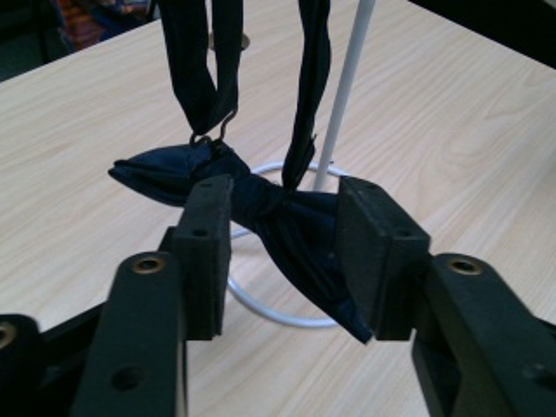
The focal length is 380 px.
**Question:** Depth check: which is nearer the camera, pixel (395, 186) or pixel (440, 35)?
A) pixel (395, 186)
B) pixel (440, 35)
**Answer:** A

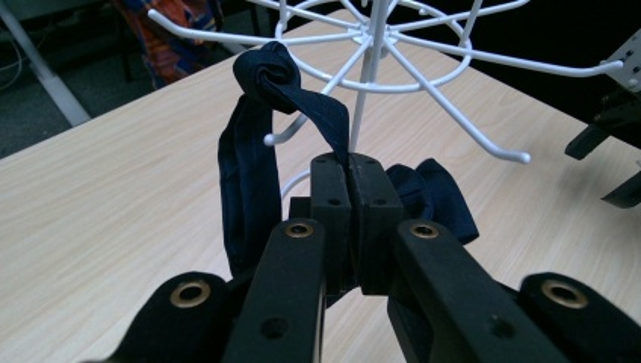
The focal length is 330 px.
**Question:** Depth check: which is nearer the camera, pixel (5, 127) or pixel (67, 203)?
A) pixel (67, 203)
B) pixel (5, 127)
**Answer:** A

